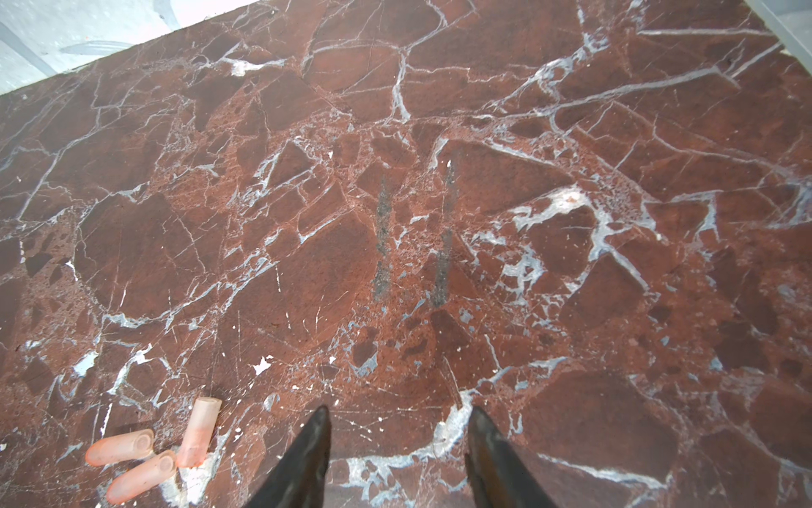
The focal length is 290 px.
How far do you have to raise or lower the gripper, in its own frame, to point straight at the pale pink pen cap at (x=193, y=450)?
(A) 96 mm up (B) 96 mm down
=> B
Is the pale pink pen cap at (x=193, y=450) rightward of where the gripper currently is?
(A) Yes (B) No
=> B
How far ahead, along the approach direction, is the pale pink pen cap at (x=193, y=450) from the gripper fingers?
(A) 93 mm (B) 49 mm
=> B
